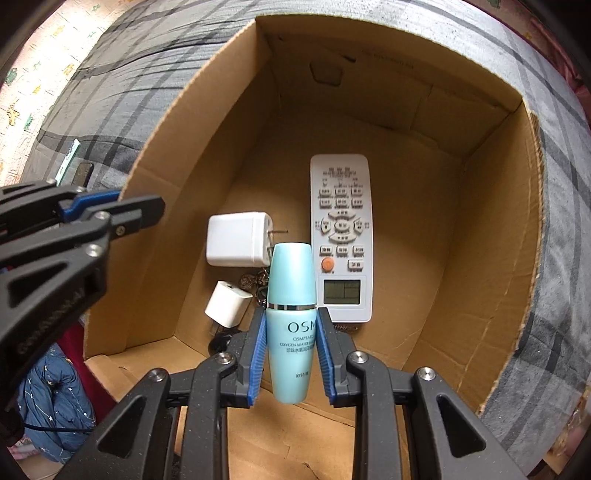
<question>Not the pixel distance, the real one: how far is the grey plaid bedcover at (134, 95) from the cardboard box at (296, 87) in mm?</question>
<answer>348 mm</answer>
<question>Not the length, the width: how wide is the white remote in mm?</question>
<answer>45 mm</answer>
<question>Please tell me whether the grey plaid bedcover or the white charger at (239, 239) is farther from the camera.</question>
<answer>the grey plaid bedcover</answer>
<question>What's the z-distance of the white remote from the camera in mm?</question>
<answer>164 mm</answer>
